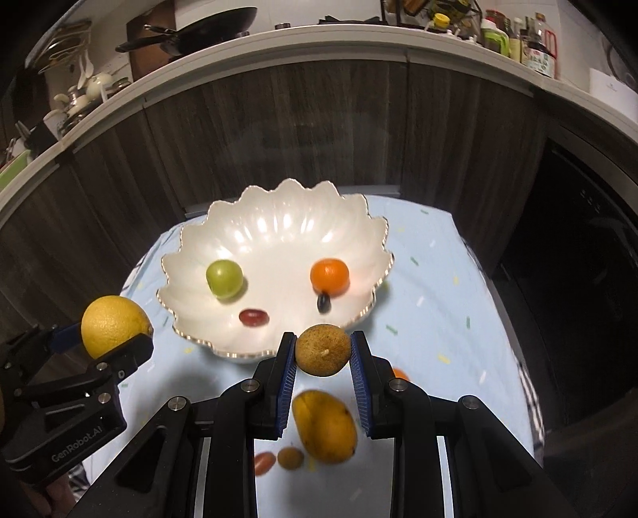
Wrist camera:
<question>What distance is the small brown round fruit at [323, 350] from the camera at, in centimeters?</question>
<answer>10.4 centimeters</answer>
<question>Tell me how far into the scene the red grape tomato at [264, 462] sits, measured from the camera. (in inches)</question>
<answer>6.6 inches</answer>
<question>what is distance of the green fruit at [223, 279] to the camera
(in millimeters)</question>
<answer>274 millimeters</answer>
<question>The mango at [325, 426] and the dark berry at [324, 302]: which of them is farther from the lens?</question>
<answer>The dark berry</answer>
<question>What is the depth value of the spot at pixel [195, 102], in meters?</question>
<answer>0.382 meters</answer>
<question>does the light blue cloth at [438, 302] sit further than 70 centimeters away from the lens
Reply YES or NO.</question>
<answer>NO</answer>
